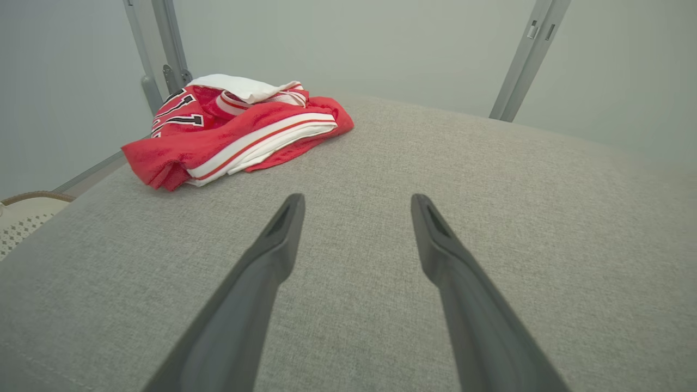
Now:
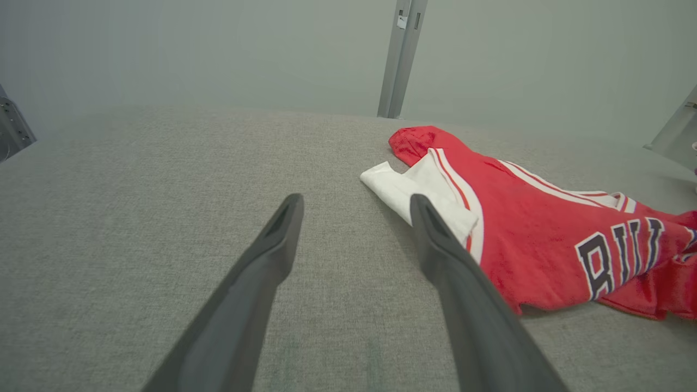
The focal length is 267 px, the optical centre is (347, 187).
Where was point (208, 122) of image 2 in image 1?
[357, 104]
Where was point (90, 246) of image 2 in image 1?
[295, 174]
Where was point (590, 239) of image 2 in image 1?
out of view
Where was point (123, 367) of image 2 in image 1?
[331, 251]
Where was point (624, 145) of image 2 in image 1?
out of view
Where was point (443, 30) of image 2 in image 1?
[578, 42]
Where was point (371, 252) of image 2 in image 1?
[507, 222]
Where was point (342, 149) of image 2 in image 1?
[473, 140]
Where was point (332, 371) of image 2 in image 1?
hidden
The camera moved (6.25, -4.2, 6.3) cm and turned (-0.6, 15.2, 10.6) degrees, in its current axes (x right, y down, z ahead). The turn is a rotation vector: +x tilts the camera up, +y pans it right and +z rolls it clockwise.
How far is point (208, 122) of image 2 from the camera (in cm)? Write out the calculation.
Match in image 1: (357, 104)
Lens distortion: small
With the camera's turn undone = (357, 104) rotated by (0.6, -15.2, -10.6) degrees = (269, 104)
Parallax in x = 269 − 208 = 61 px
Pixels from centre = 269 − 347 = -78 px
Depth = (focal length × move right − pixels from centre × move ahead) ÷ parallax = (267 × 6.25 − (-78) × 6.3) ÷ 61 = (1668.75 − (-491.4)) ÷ 61 = 2160.15 ÷ 61 = 35.4 cm
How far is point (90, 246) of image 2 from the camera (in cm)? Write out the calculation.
Match in image 1: (295, 174)
Lens distortion: too large to triangulate
Estimated depth ≈ 18.3 cm
